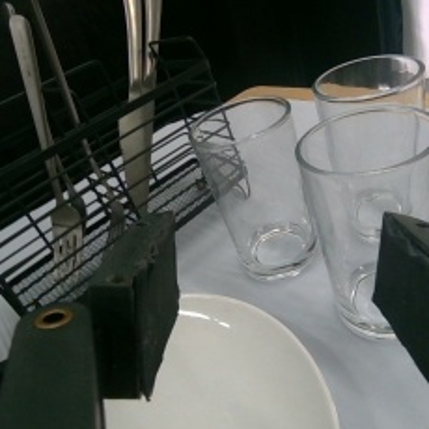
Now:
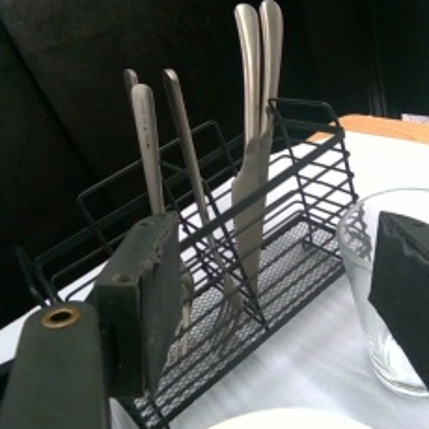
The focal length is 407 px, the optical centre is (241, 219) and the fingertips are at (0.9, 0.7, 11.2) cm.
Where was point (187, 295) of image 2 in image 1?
[79, 219]
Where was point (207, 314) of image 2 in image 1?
[97, 238]
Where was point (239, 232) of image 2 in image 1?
[126, 163]
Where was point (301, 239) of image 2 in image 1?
[184, 171]
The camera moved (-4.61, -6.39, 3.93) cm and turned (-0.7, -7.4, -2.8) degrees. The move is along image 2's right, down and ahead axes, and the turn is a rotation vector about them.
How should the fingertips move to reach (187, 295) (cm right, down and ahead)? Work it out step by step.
Match in image 1: (79, 219)
Lens distortion: small
Without the rotation = (79, 219) rotated by (0.7, 7.4, 2.8) degrees = (137, 208)
Shift in y = 208 - 295 = -87 px
Pixels from centre = 208 - 219 = -11 px
Depth = (focal length * move down - pixels from centre * move ahead) / shift = (407 * (-6.39) - (-11) * 3.93) / (-87) = (-2600.73 - (-43.23)) / (-87) = -2557.5 / (-87) = 29.4 cm
Right of the camera = (x - centre x) * depth / focal length = (187 - 241) * 29.4 / 407 = -3.9 cm
Down from the camera = (y - centre y) * depth / focal length = (295 - 219) * 29.4 / 407 = 5.5 cm
Offset = (right, down, depth) - fingertips = (-3.9, 5.5, 29.4) - (0.9, 0.7, 11.2) = (-4.8, 4.8, 18.2) cm
Between the fingers? no
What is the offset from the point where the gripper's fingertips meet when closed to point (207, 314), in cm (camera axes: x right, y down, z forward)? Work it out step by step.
Match in image 1: (97, 238)
Lens distortion: small
Without the rotation = (97, 238) rotated by (0.7, 7.4, 2.8) degrees = (153, 227)
Shift in y = 227 - 314 = -87 px
Pixels from centre = 227 - 219 = 8 px
Depth = (focal length * move down - pixels from centre * move ahead) / shift = (407 * (-6.39) - 8 * 3.93) / (-87) = (-2600.73 - 31.44) / (-87) = -2632.17 / (-87) = 30.3 cm
Right of the camera = (x - centre x) * depth / focal length = (207 - 241) * 30.3 / 407 = -2.5 cm
Down from the camera = (y - centre y) * depth / focal length = (314 - 219) * 30.3 / 407 = 7.1 cm
Offset = (right, down, depth) - fingertips = (-2.5, 7.1, 30.3) - (0.9, 0.7, 11.2) = (-3.4, 6.4, 19.1) cm
Between the fingers? no
